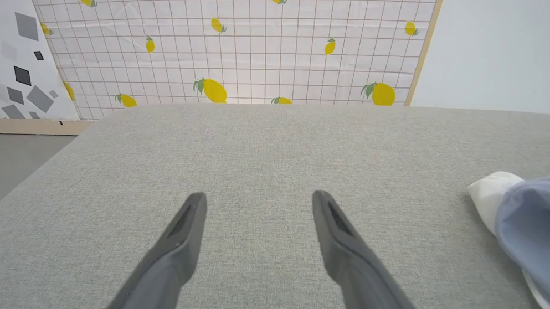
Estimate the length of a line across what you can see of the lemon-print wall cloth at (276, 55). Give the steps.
Physical span ≈ 124.8 cm
Edges: (53, 55), (420, 55)
Apparent span = 420 − 53 = 367 px
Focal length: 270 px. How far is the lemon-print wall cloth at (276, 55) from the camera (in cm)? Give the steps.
Distance = focal length × physical span ÷ apparent span = 270 × 124.8 ÷ 367 = 91.8 cm
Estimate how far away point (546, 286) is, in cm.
17.6
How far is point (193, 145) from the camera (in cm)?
35.2
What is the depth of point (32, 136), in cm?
119.4
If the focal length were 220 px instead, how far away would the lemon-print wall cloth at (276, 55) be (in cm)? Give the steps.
Distance = focal length × physical span ÷ apparent span = 220 × 124.8 ÷ 367 = 74.8 cm
